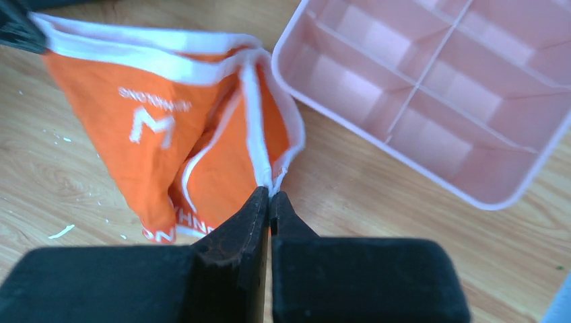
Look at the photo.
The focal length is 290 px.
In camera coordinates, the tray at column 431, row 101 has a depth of 0.27 m.
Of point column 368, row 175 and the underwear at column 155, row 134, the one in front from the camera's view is the underwear at column 155, row 134.
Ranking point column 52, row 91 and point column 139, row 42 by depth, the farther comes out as point column 52, row 91.
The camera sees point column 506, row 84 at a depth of 0.29 m.
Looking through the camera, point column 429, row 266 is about 0.03 m away.
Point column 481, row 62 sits 0.28 m from the camera.
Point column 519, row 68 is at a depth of 0.26 m.
